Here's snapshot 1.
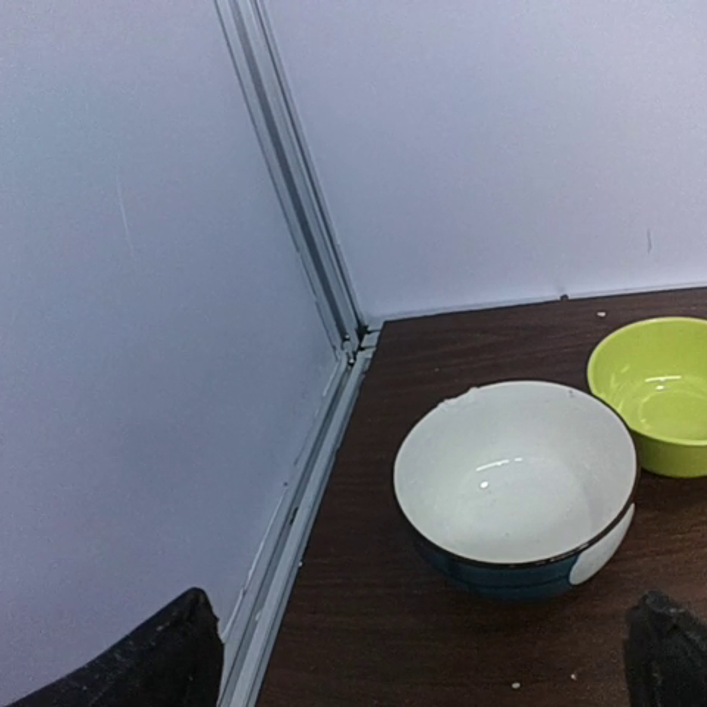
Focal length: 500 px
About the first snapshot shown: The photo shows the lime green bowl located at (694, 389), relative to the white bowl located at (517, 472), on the right.
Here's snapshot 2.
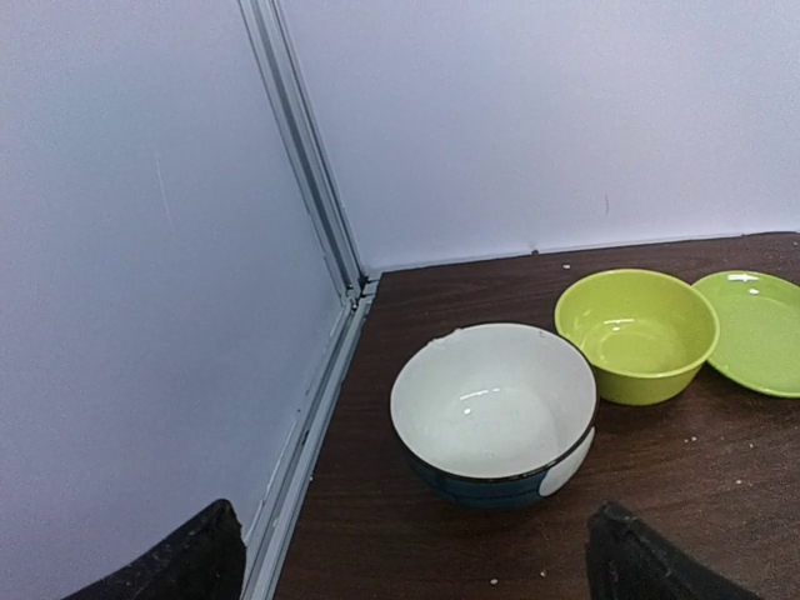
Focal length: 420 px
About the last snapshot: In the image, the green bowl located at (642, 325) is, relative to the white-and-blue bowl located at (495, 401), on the right.
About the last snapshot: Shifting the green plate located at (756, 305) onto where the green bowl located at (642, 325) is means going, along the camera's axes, 13.0 cm to the left, 1.6 cm down and 0.2 cm forward.
